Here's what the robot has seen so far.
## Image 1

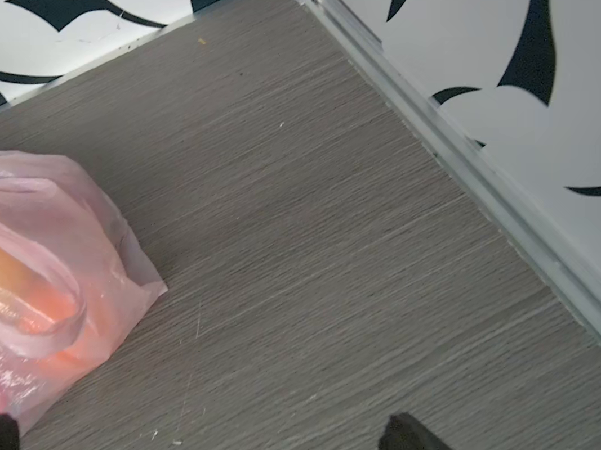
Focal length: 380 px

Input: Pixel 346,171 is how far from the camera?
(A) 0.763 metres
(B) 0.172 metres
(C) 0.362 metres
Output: (C)
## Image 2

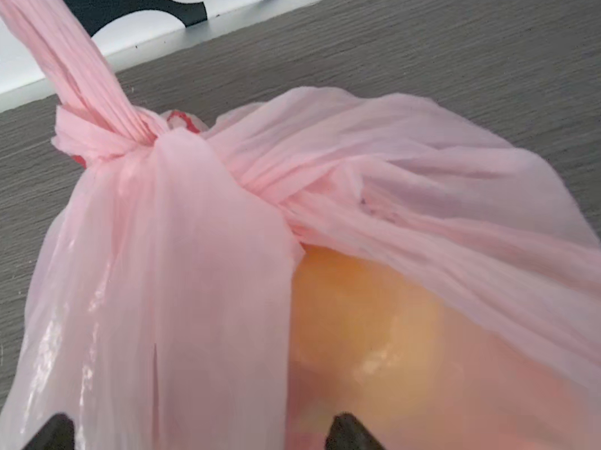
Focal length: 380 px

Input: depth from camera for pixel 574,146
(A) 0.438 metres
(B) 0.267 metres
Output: (B)
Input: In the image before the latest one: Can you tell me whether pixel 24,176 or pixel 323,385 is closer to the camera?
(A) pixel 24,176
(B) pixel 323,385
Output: (A)
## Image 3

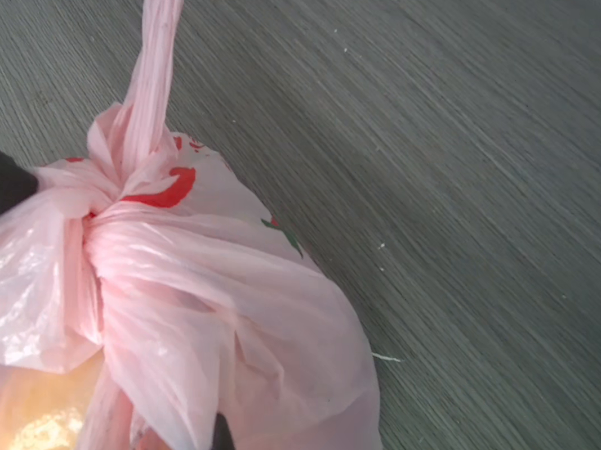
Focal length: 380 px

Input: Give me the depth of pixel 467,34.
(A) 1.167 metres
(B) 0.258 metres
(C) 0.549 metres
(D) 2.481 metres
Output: (B)
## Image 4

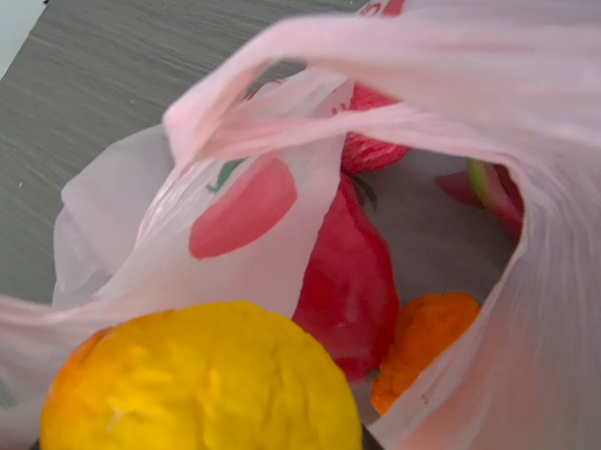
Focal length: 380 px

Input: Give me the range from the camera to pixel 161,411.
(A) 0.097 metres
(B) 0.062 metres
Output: (B)
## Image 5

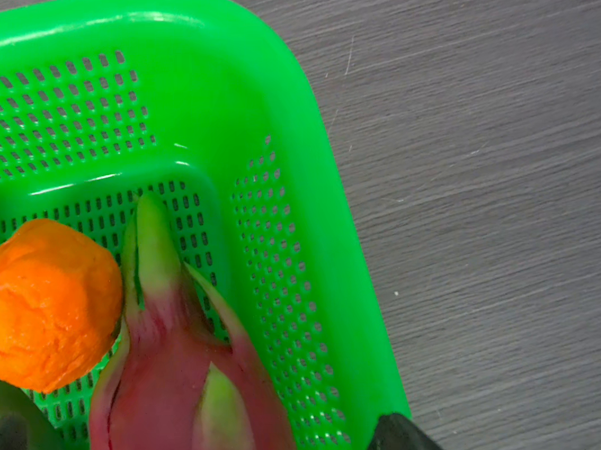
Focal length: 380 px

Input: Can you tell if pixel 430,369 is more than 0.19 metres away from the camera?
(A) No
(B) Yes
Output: (B)
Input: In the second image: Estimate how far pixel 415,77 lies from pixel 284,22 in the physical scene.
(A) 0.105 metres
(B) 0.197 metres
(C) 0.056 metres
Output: (A)
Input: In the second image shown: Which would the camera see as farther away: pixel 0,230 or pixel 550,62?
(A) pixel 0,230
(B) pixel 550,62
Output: (B)
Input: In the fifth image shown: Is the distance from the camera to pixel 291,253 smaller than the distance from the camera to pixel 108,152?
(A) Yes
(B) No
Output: (A)
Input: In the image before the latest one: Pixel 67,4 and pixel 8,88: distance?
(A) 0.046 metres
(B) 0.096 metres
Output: (B)
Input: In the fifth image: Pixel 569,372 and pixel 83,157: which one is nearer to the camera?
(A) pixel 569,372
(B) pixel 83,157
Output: (B)
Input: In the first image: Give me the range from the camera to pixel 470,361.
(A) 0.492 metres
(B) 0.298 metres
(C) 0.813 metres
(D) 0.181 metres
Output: (B)
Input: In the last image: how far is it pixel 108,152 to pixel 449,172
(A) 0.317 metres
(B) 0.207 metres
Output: (B)
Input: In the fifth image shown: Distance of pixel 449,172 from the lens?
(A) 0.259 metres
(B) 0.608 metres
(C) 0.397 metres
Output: (A)
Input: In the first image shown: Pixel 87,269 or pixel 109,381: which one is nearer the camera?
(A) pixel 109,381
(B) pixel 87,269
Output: (B)
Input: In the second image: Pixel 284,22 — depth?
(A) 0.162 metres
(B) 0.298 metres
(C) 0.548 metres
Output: (B)
